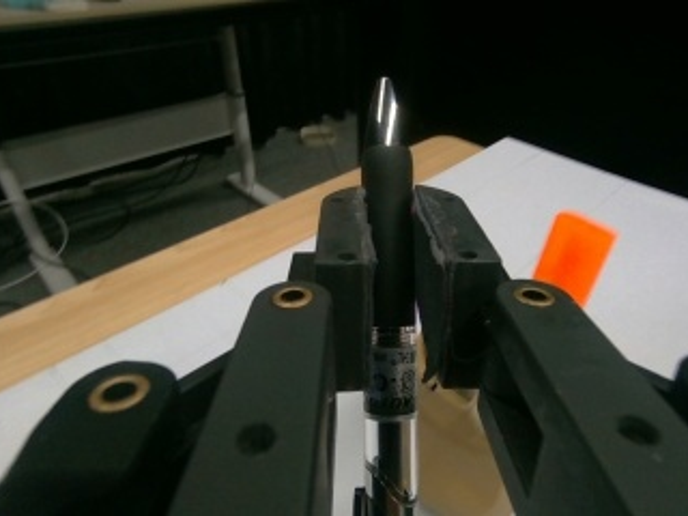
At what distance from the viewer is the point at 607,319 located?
0.319 meters

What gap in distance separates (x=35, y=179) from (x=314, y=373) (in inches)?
64.20

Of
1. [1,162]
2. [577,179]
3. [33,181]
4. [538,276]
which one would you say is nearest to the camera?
[538,276]

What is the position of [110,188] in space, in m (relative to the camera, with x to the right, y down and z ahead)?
(-0.935, -0.281, 1.911)

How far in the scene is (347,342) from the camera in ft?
0.283

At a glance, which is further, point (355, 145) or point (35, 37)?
point (355, 145)

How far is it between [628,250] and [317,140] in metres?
2.039

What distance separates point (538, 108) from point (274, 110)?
1529mm

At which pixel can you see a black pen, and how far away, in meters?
(388, 203), 0.107 meters

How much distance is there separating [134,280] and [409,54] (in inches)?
40.30

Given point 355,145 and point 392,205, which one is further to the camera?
point 355,145

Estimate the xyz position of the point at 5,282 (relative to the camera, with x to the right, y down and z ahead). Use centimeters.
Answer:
(-103.2, 7.6, 146.0)

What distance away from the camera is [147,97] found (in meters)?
1.527

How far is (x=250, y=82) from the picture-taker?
2.036 m

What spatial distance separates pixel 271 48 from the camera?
6.666ft

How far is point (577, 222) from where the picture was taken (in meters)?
0.185

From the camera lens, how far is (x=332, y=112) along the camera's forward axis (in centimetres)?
243.8

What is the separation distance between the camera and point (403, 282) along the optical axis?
0.105 metres
